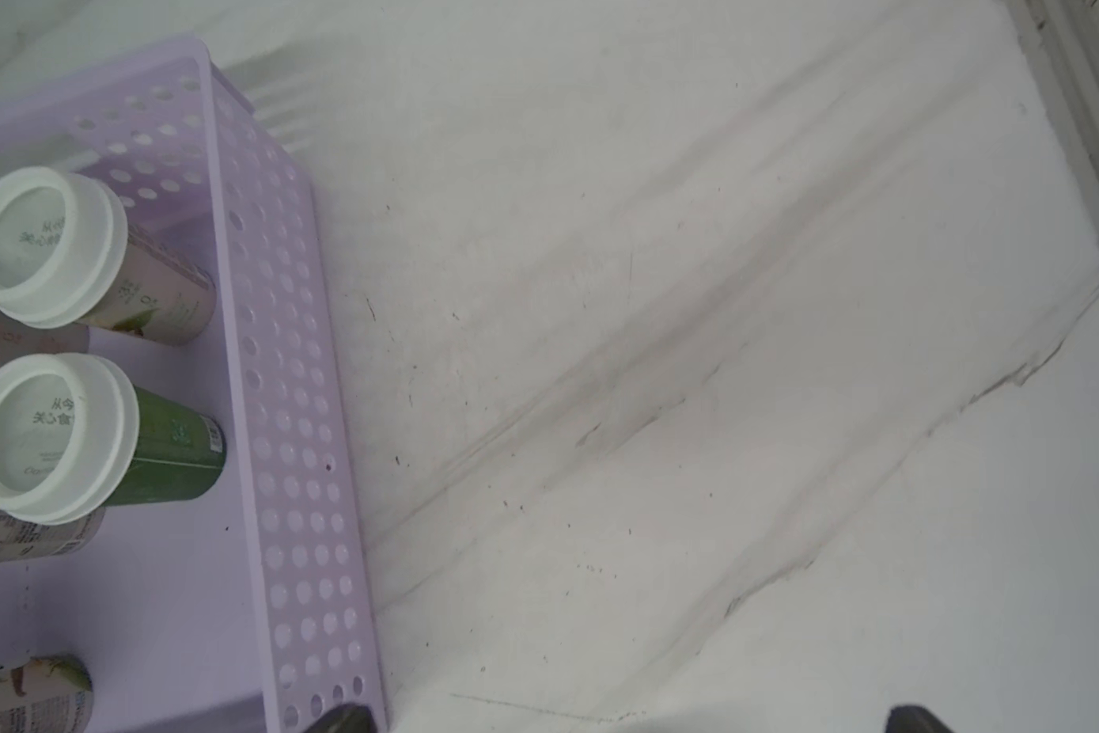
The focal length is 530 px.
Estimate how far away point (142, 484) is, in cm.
25.8
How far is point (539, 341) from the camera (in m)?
0.291
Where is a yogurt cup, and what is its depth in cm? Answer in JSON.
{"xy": [56, 258], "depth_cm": 23.5}
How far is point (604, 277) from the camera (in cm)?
29.3
